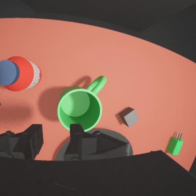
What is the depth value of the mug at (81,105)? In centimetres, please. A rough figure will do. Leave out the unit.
27

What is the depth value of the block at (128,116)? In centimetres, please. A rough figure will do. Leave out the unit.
27

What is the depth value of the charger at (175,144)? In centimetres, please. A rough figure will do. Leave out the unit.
33

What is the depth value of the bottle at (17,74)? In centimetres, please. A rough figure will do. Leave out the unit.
13

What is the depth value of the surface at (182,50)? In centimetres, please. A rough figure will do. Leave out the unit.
114

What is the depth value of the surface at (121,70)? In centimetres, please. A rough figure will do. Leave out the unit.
29

